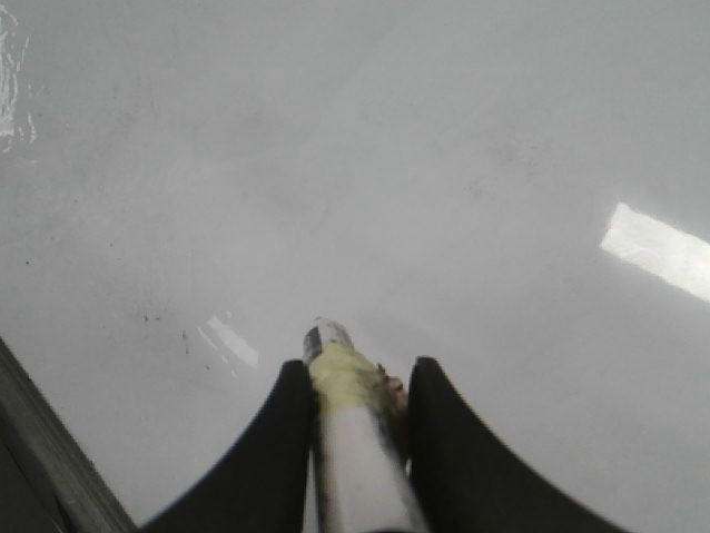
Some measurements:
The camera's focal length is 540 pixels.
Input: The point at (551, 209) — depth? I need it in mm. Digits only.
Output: 238
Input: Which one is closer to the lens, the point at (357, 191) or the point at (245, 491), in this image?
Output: point at (245, 491)
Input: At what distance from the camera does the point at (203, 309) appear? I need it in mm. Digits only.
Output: 265
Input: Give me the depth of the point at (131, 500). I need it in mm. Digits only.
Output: 246
